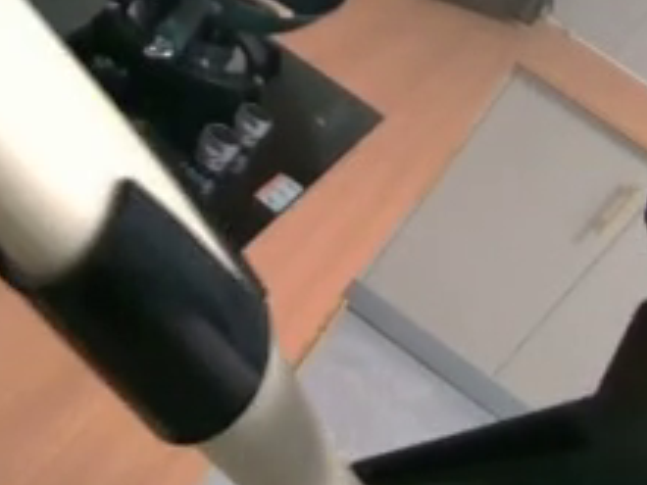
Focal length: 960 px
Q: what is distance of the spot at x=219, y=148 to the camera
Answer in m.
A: Maybe 0.890m.
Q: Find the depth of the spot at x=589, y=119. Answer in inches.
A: The spot at x=589, y=119 sits about 70.7in away.
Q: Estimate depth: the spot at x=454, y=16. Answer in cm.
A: It's about 175.9cm away.
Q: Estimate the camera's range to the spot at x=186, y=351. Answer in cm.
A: About 11.2cm from the camera.
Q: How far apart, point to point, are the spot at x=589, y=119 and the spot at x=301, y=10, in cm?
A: It's about 86.5cm.
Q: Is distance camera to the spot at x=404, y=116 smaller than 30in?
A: no
